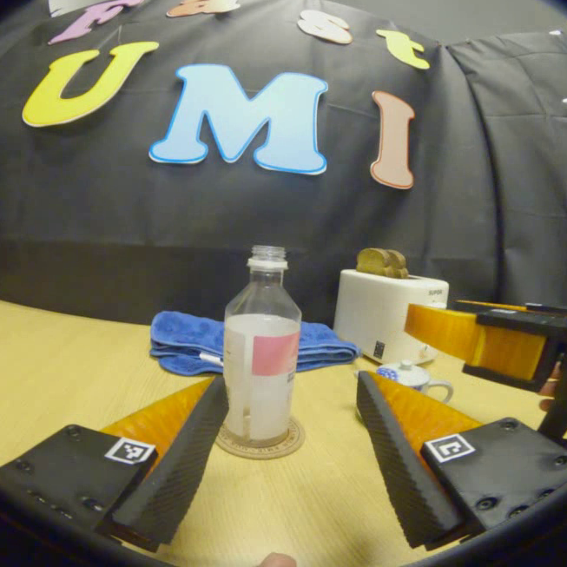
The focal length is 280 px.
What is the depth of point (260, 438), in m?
0.204
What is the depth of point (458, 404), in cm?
29.7
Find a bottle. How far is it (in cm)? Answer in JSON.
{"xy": [261, 358], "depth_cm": 19.2}
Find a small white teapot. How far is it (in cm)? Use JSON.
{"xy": [418, 377], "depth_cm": 24.3}
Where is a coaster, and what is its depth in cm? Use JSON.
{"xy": [261, 444], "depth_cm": 20.6}
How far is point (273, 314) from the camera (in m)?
0.194
